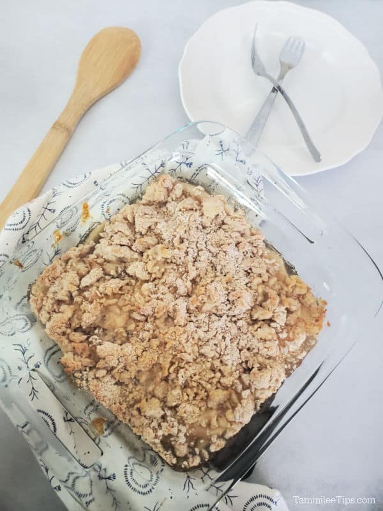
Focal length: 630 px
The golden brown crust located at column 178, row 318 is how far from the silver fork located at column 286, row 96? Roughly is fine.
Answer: About 0.29 meters
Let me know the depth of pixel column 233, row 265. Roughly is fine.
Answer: About 0.56 meters
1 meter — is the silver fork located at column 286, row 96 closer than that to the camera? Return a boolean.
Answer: True
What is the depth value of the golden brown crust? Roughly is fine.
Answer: About 0.54 meters
